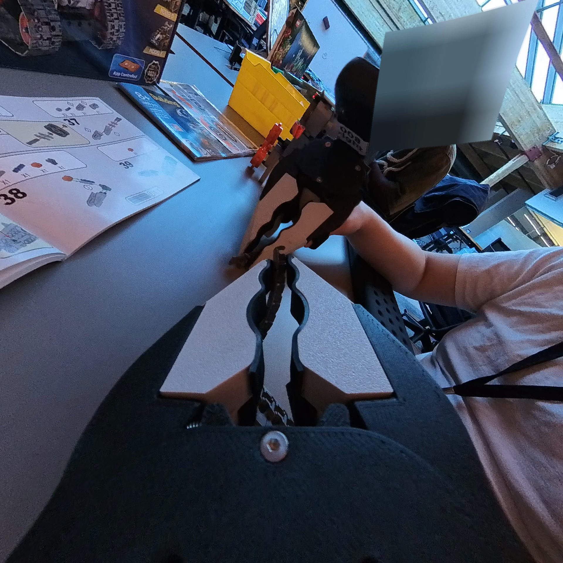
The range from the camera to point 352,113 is 18.9 centimetres.
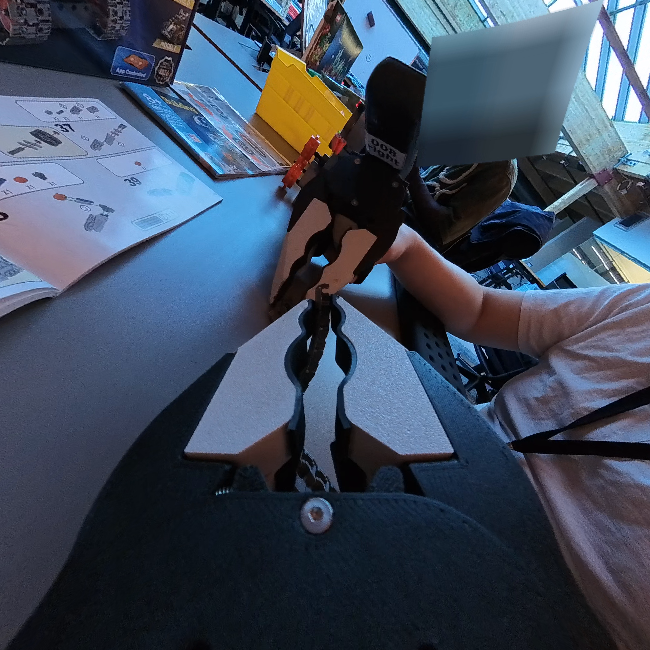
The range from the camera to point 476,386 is 194.5 centimetres.
